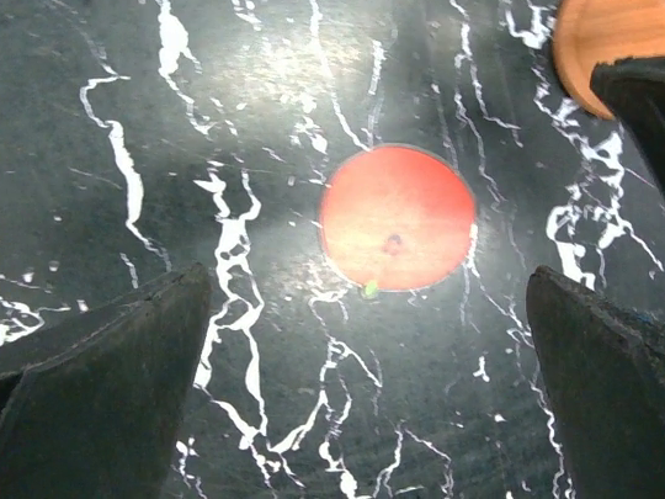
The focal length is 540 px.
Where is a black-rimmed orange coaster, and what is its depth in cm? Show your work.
Location: (398, 206)
Edge pixels: (320, 218), (473, 218)
Span in the image = 473 - 320 = 153 px
Actual span ≈ 8.6 cm
Depth = focal length * actual span / span in the image = 540 * 8.6 / 153 = 30.4 cm
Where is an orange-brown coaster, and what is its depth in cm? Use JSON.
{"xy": [622, 19], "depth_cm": 30.1}
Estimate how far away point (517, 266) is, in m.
0.312
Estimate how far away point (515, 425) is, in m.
0.327
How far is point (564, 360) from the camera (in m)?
0.118
